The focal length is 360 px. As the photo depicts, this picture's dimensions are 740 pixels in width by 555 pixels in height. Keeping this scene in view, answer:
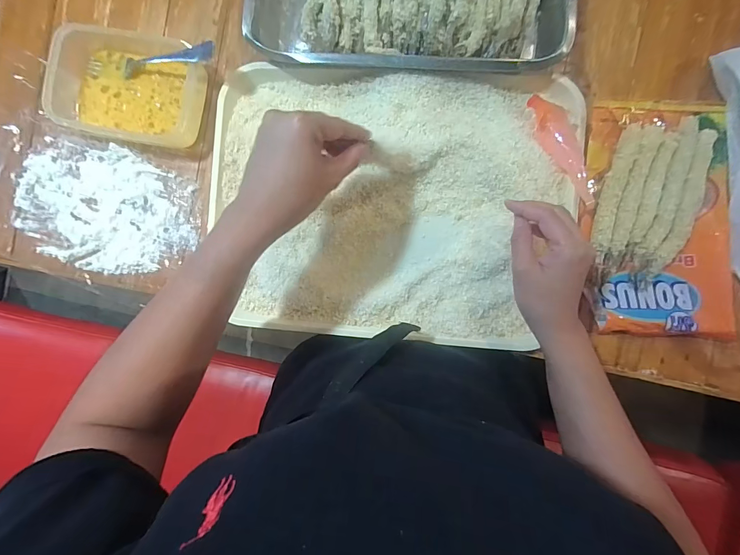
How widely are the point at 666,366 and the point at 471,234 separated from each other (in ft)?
0.871

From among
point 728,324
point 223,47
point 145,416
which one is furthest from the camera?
point 223,47

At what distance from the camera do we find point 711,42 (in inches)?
15.66

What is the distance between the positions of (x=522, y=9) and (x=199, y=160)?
399 millimetres

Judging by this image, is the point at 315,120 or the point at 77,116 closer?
the point at 315,120

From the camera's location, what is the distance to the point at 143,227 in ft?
1.477

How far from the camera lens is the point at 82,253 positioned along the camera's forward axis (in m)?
0.455

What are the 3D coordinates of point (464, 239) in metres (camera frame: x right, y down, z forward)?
(0.108, -0.044, 0.414)

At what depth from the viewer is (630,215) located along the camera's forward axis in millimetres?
392

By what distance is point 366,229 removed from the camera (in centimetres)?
41.6

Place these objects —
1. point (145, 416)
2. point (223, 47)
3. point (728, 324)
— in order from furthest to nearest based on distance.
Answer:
point (223, 47)
point (728, 324)
point (145, 416)

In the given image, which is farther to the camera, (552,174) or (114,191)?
(114,191)

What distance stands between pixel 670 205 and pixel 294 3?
0.485m

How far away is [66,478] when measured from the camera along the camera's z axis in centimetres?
21.2

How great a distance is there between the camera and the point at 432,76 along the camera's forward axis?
39.6 centimetres

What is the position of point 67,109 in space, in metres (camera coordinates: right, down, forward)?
(-0.365, -0.203, 0.438)

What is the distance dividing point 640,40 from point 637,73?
3.7 cm

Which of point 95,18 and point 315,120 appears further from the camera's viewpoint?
point 95,18

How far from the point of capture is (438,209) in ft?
1.366

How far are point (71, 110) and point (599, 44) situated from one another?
2.056 feet

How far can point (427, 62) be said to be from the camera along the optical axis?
0.387m

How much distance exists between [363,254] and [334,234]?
0.041 m

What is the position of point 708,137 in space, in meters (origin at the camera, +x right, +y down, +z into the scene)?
(0.357, -0.148, 0.382)
